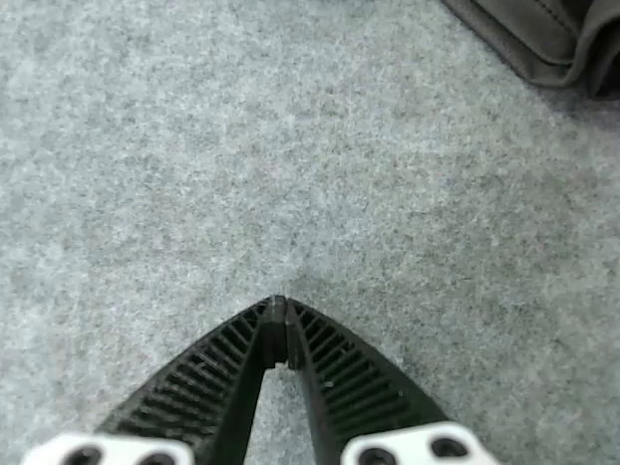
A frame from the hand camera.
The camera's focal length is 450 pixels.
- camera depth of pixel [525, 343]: 13 cm.
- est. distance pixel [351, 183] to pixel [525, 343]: 7 cm.
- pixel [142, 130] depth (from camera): 14 cm.
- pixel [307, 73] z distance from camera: 14 cm.
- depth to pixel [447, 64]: 14 cm.
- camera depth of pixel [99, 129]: 14 cm.
